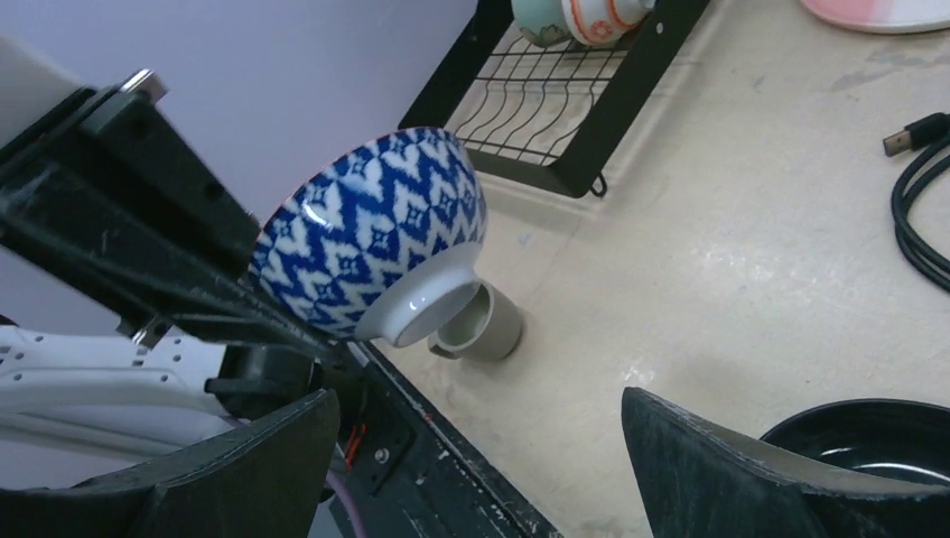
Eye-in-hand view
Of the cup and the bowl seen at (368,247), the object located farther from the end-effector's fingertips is the cup.
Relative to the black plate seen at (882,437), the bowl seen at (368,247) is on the left in the image.
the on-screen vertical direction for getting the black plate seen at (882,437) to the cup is up
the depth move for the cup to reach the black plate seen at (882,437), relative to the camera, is closer
